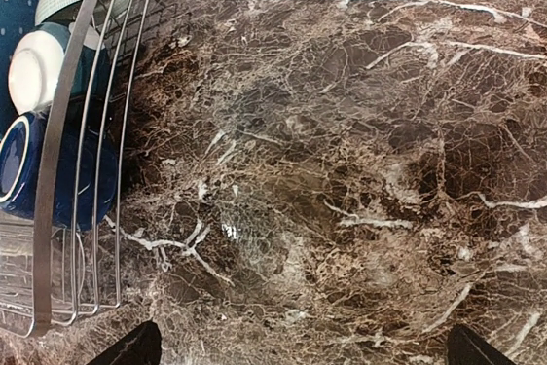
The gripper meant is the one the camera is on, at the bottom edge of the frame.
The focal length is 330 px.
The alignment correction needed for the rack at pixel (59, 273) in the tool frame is 269 mm left and 132 mm down.
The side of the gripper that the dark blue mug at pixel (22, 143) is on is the left.
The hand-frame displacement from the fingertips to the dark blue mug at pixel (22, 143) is 206 mm left, 31 mm up and 115 mm forward.
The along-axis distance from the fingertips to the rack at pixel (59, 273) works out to 155 mm.
